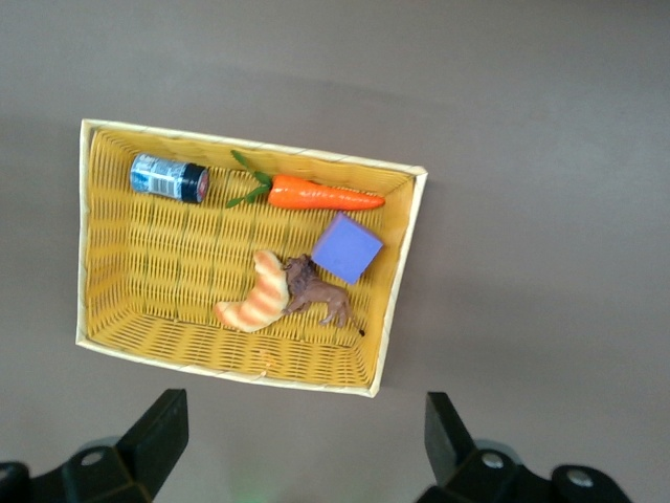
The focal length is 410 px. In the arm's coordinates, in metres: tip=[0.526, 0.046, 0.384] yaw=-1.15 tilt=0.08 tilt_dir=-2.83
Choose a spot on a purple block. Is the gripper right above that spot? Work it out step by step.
Purple block: at (348, 246)
Going straight down, the gripper lands at: (327, 251)
Error right in the picture ≈ 0.024 m
Error up in the picture ≈ 0.006 m
Picture right, in the arm's axes = (cos(yaw), sin(yaw)) = (cos(-1.15), sin(-1.15)) = (0.408, -0.913)
Picture up, in the arm's axes = (-sin(yaw), cos(yaw)) = (0.913, 0.408)
Move = error right × picture right + error up × picture up = 0.024 × (0.408, -0.913) + 0.006 × (0.913, 0.408) = (0.015, -0.019) m
New position = tip + move = (0.526, 0.046) + (0.015, -0.019) = (0.541, 0.027) m
Length of the move = √(0.015² + (-0.019)²) = 0.024 m
Lined up (within 0.02 m)? 0.024 ≥ 0.02, so no
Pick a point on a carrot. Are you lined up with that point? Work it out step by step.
Carrot: at (291, 193)
Going straight down, the gripper lands at: (327, 251)
Error right in the picture ≈ -0.043 m
Error up in the picture ≈ 0.068 m
Picture right, in the arm's axes = (cos(yaw), sin(yaw)) = (cos(-1.15), sin(-1.15)) = (0.408, -0.913)
Picture up, in the arm's axes = (-sin(yaw), cos(yaw)) = (0.913, 0.408)
Move = error right × picture right + error up × picture up = -0.043 × (0.408, -0.913) + 0.068 × (0.913, 0.408) = (0.045, 0.067) m
New position = tip + move = (0.526, 0.046) + (0.045, 0.067) = (0.571, 0.113) m
Length of the move = √(0.045² + 0.067²) = 0.081 m
Lined up (within 0.02 m)? 0.081 ≥ 0.02, so no
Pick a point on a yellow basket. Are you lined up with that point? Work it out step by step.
Yellow basket: at (161, 259)
Going straight down, the gripper lands at: (327, 251)
Error right in the picture ≈ -0.225 m
Error up in the picture ≈ -0.019 m
Picture right, in the arm's axes = (cos(yaw), sin(yaw)) = (cos(-1.15), sin(-1.15)) = (0.408, -0.913)
Picture up, in the arm's axes = (-sin(yaw), cos(yaw)) = (0.913, 0.408)
Move = error right × picture right + error up × picture up = -0.225 × (0.408, -0.913) + (-0.019) × (0.913, 0.408) = (-0.109, 0.198) m
New position = tip + move = (0.526, 0.046) + (-0.109, 0.198) = (0.417, 0.244) m
Length of the move = √((-0.109)² + 0.198²) = 0.226 m
Lined up (within 0.02 m)? 0.226 ≥ 0.02, so no
